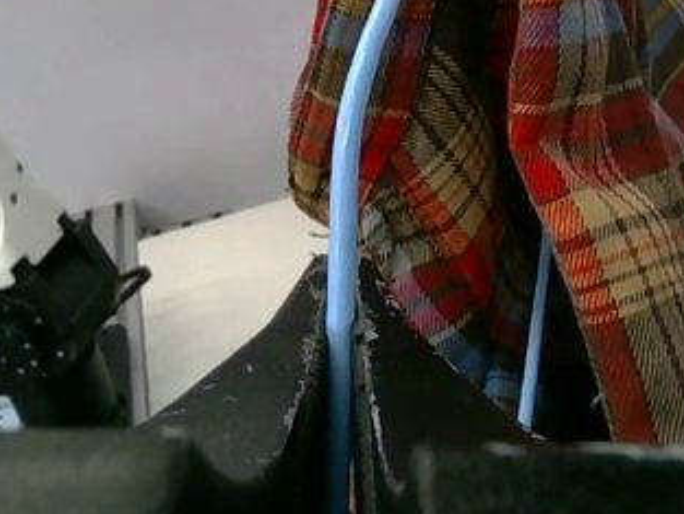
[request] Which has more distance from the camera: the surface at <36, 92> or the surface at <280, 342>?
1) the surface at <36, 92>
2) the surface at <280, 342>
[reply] 1)
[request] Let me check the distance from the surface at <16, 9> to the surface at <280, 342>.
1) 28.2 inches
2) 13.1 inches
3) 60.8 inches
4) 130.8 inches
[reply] 1)
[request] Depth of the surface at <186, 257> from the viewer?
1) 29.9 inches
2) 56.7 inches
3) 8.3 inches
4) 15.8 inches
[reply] 1)
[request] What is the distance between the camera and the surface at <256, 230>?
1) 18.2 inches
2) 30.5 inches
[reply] 2)
